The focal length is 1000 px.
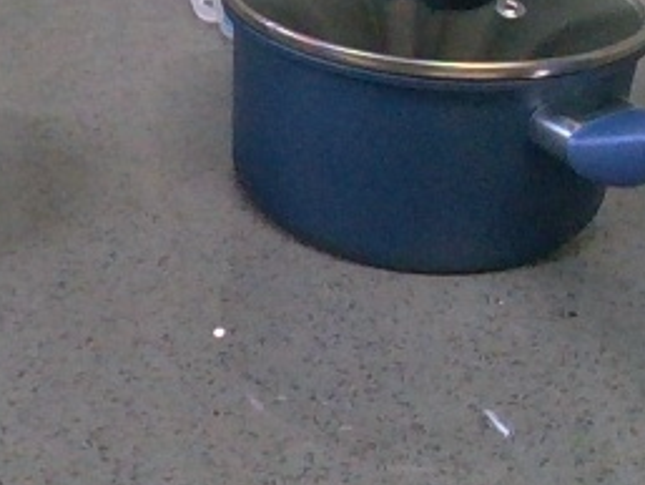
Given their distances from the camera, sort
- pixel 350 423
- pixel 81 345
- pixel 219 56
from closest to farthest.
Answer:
1. pixel 350 423
2. pixel 81 345
3. pixel 219 56

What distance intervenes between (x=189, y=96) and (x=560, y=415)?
0.263 metres

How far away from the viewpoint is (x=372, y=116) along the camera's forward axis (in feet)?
1.153

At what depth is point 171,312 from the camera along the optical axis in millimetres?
363

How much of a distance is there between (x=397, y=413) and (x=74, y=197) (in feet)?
0.584

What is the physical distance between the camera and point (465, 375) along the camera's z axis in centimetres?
34.7

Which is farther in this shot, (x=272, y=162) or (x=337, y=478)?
(x=272, y=162)

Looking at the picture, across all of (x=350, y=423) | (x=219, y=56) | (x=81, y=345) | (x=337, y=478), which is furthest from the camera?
(x=219, y=56)

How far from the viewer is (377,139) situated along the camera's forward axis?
0.356 m

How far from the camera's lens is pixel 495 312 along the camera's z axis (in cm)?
37.7

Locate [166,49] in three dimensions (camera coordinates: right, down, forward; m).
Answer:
(-0.089, -0.111, 0.563)

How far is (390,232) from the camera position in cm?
38.0

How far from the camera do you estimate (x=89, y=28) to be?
0.584m

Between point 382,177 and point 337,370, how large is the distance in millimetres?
72

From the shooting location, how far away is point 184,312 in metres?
0.364

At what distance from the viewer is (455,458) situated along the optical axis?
0.314 meters

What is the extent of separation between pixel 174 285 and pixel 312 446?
94 mm

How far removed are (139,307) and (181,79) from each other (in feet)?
0.649

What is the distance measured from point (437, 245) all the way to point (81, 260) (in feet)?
0.450

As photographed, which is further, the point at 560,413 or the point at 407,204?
the point at 407,204

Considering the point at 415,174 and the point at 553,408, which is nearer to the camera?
the point at 553,408

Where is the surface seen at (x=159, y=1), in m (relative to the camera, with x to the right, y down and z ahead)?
(-0.104, -0.154, 0.625)

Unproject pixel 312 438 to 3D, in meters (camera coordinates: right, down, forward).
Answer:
(-0.004, 0.061, 0.316)
